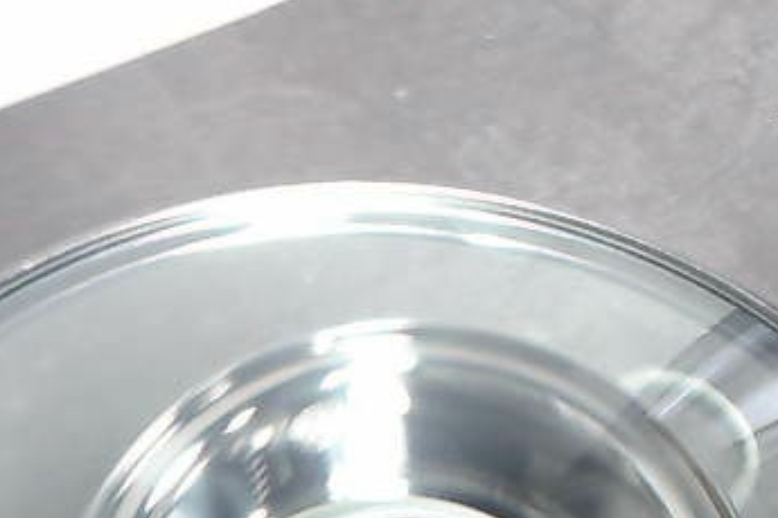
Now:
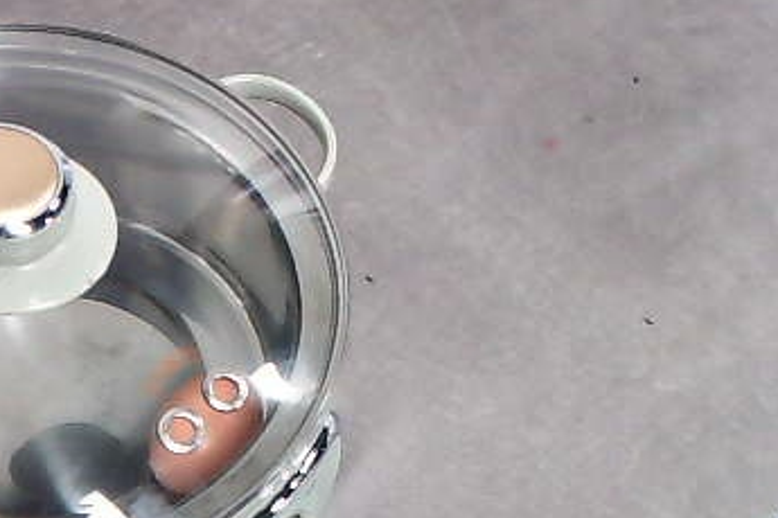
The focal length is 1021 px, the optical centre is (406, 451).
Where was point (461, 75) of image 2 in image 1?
out of view
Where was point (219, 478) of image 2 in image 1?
out of view
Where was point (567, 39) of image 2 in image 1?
out of view
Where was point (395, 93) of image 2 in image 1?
out of view
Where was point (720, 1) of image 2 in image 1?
out of view
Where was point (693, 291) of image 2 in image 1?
out of view
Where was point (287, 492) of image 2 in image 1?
out of view
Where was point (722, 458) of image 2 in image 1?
out of view
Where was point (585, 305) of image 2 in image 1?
out of view
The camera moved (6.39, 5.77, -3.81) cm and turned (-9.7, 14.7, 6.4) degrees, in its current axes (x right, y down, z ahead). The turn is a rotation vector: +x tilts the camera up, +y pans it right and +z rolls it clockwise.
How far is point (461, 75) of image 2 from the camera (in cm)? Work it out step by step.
In image 1: out of view, so can't triangulate
Estimated depth ≈ 65.0 cm
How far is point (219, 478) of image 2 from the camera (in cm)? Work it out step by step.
In image 1: out of view, so can't triangulate
Estimated depth ≈ 37.1 cm
